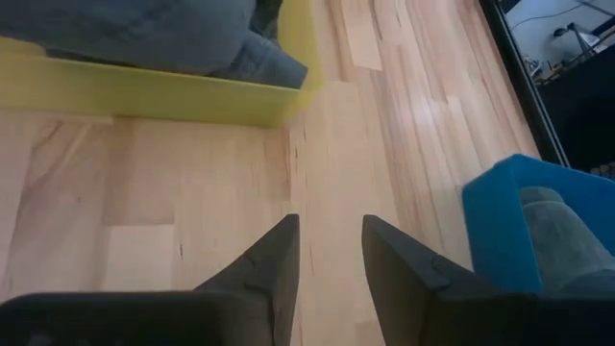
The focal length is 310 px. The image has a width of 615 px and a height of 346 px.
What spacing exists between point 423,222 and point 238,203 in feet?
0.619

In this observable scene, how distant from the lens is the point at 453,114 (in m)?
0.401

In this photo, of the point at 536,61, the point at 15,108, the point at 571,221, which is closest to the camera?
the point at 15,108

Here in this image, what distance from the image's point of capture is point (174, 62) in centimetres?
20.6

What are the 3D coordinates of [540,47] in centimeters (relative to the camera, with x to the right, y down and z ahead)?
(186.4, -101.2, 244.5)

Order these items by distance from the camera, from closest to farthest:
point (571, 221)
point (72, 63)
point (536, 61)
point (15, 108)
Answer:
point (72, 63), point (15, 108), point (571, 221), point (536, 61)

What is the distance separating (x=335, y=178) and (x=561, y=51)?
10.565 ft

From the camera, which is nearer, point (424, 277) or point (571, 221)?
point (424, 277)

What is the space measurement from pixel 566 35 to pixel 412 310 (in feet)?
11.828

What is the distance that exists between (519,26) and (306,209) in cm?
301.5

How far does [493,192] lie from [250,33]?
0.272 metres

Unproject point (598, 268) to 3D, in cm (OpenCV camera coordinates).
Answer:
(26.1, 8.4, 27.5)

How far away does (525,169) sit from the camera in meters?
0.320

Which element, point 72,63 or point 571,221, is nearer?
point 72,63

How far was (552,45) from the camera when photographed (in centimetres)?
252.4

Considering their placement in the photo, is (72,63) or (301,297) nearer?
(72,63)

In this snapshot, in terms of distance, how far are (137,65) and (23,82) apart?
7.1 cm

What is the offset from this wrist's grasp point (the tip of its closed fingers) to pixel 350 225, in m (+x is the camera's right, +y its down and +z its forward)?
(0.030, 0.028, 0.176)

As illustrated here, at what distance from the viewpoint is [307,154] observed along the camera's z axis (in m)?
0.295

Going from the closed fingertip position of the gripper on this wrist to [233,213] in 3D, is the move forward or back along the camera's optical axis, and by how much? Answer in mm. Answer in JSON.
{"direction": "forward", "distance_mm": 140}

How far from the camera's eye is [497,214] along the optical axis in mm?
301

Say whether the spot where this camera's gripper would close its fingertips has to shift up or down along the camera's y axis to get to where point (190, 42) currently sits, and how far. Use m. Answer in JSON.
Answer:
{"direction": "up", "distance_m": 0.105}

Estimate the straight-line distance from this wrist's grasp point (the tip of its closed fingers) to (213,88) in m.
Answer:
0.158

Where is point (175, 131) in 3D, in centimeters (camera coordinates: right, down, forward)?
(-10.8, -3.6, 25.6)

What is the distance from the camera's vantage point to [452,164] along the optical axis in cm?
36.7

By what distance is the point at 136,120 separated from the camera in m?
0.247

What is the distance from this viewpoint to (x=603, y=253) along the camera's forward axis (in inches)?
11.42
